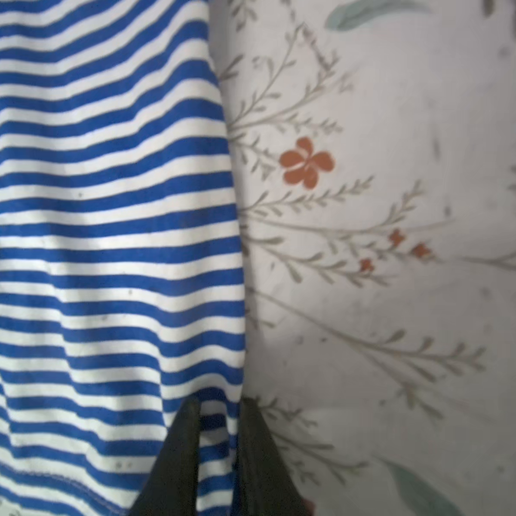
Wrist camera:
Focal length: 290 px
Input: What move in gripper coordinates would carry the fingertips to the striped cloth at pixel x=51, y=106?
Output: Left: 6.4 centimetres / up: 8.6 centimetres / forward: 5.7 centimetres
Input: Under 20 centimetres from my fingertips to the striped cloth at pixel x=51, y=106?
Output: Yes
